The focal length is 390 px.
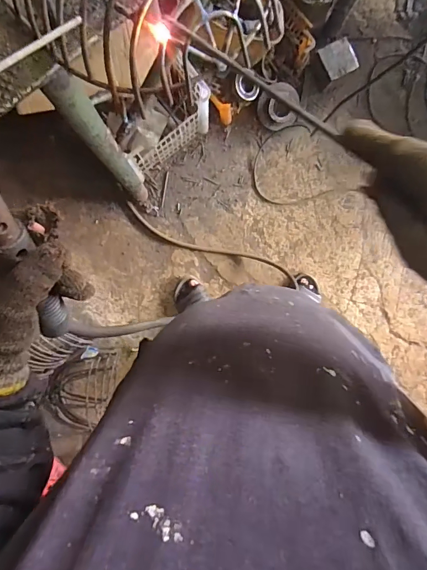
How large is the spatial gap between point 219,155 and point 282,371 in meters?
1.09

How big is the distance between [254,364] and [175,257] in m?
1.02

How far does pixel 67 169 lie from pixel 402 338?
4.049ft

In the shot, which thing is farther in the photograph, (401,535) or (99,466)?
(99,466)

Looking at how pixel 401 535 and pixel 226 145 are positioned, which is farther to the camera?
pixel 226 145

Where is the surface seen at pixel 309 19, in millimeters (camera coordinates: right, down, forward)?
(281, -777, 1120)

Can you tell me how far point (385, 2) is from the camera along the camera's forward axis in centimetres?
120.1

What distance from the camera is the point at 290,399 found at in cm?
24.6

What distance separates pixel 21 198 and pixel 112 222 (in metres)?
0.30

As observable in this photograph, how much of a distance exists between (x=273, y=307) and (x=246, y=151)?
1.00 meters

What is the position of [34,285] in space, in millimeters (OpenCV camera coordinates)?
(-134, 0, 295)

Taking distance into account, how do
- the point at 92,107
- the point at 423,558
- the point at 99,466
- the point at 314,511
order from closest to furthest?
the point at 423,558
the point at 314,511
the point at 99,466
the point at 92,107

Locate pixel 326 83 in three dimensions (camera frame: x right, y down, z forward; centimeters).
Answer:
(35.5, -63.2, 120.5)

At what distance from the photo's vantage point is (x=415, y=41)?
47.82 inches

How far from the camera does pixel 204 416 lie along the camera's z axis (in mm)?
238

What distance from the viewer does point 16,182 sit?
1.22 metres

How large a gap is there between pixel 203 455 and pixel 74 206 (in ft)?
3.81

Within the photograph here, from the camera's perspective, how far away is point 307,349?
0.29 metres

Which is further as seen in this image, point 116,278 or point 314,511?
point 116,278

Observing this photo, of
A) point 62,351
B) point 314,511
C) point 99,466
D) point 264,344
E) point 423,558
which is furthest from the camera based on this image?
point 62,351

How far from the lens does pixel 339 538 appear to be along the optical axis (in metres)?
0.18

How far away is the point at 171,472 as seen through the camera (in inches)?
8.26

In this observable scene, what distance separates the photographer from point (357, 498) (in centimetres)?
18.9
